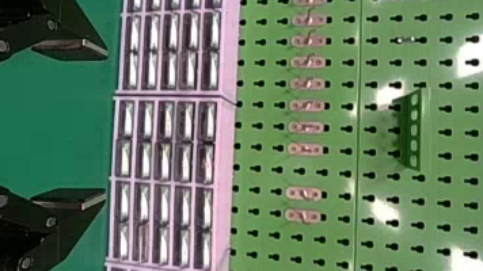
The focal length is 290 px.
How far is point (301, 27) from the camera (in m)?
0.684
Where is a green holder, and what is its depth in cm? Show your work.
Pixel: (417, 133)
Edges: (407, 94), (407, 167)
Apparent size = 167 - 94 = 73 px
Physical size ≈ 15.4 cm
Distance from the camera = focal length × physical size / apparent size = 290 × 15.4 / 73 = 61.2 cm
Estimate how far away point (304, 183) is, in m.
0.666
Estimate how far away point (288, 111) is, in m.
0.681
